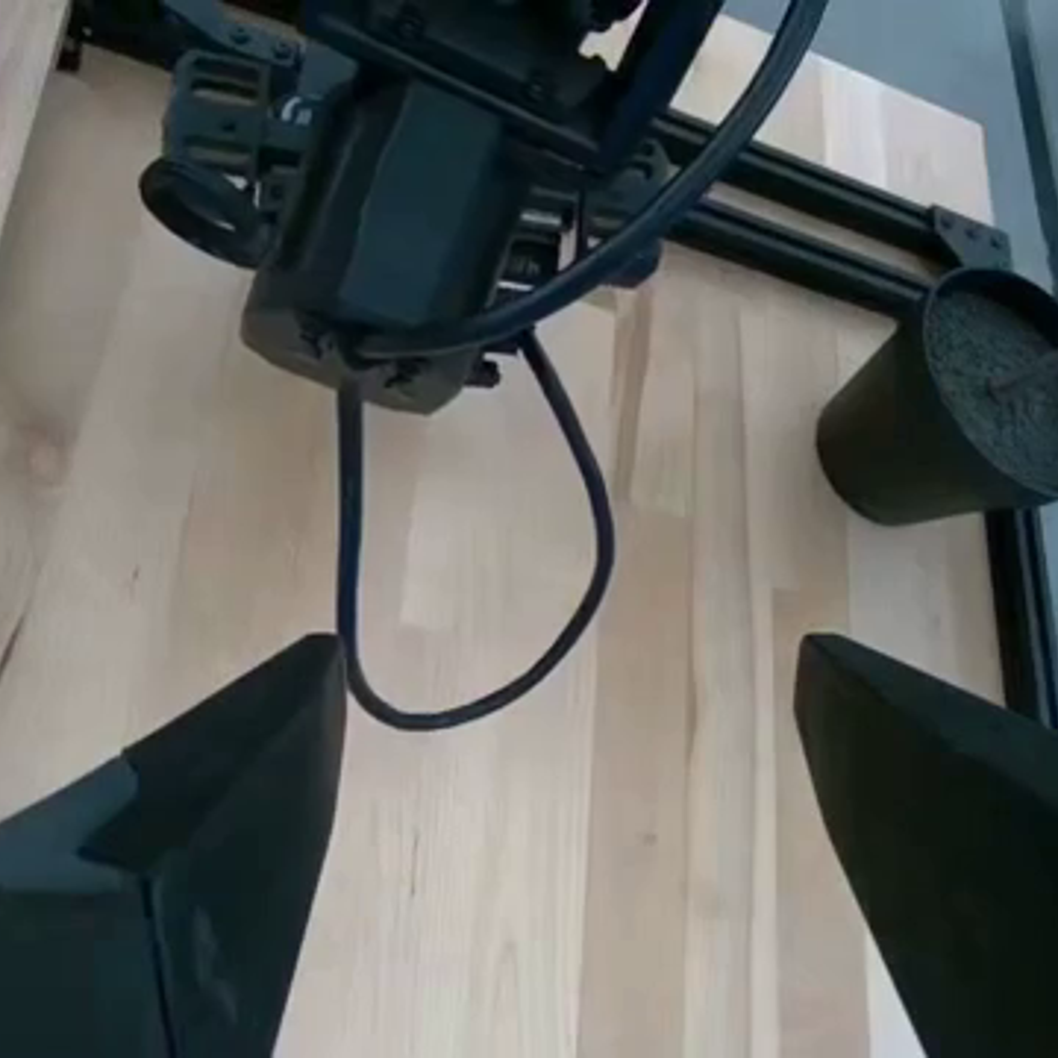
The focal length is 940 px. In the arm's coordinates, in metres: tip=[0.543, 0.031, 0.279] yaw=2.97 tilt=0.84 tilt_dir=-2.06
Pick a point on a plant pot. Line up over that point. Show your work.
Plant pot: pixel (912, 468)
Going straight down, the gripper lands at: (257, 866)
Gap right in the picture: about 0.291 m
Gap up in the picture: about 0.189 m
Picture right, in the arm's axes = (cos(yaw), sin(yaw)) = (cos(2.97), sin(2.97)) = (-0.985, 0.171)
Picture up, in the arm's axes = (-sin(yaw), cos(yaw)) = (-0.171, -0.985)
Move = gap right * picture right + gap up * picture up = 0.291 * (-0.985, 0.171) + 0.189 * (-0.171, -0.985) = (-0.319, -0.136) m
New position = tip + move = (0.543, 0.031) + (-0.319, -0.136) = (0.224, -0.105) m
Length of the move = sqrt((-0.319)^2 + (-0.136)^2) = 0.347 m
Lined up to begin with (within 0.02 m)? 0.347 >= 0.02, so no
